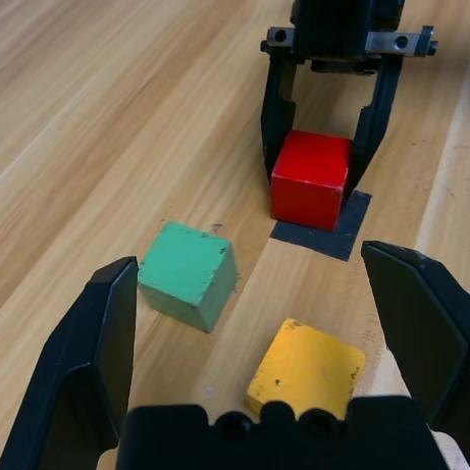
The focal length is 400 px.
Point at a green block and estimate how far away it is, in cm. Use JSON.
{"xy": [187, 272], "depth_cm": 21.1}
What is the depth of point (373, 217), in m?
0.255
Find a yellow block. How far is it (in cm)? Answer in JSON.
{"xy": [309, 369], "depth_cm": 17.4}
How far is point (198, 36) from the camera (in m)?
0.385
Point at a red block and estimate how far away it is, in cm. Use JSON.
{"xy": [309, 175], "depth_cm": 22.9}
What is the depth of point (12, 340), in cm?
24.6
